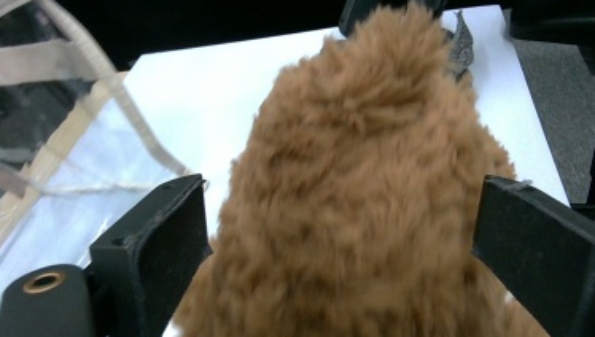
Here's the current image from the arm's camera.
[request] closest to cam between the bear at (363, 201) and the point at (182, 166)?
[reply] Between the bear at (363, 201) and the point at (182, 166), the lens is nearest to the bear at (363, 201).
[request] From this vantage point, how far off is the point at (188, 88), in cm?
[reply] From where the picture was taken, the point at (188, 88) is about 44.6 cm away.
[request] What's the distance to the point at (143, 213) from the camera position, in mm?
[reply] Along the camera's viewing axis, the point at (143, 213) is 76 mm out.
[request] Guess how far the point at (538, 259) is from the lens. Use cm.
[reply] In this image, the depth of the point at (538, 259) is roughly 7.2 cm.
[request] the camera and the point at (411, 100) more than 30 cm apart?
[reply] Nope.
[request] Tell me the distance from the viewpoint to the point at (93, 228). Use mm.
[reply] In this image, the depth of the point at (93, 228) is roughly 334 mm.
